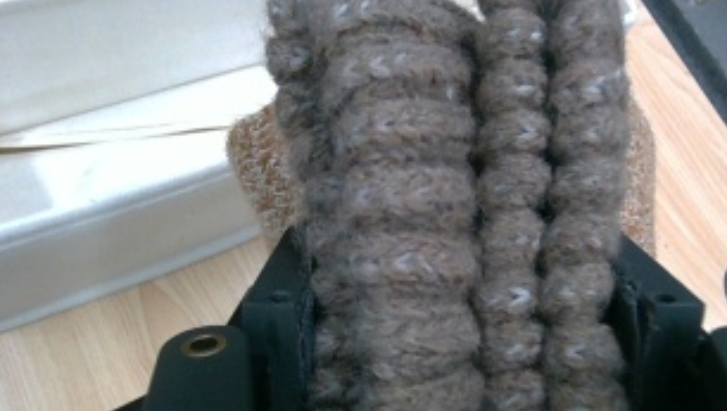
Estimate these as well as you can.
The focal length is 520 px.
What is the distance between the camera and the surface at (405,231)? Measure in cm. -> 7.1
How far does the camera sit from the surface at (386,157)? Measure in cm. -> 7.2
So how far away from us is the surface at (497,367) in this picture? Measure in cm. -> 7.3
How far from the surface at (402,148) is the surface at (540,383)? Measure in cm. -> 4.0
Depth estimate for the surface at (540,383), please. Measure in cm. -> 7.3
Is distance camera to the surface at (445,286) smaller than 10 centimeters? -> Yep.
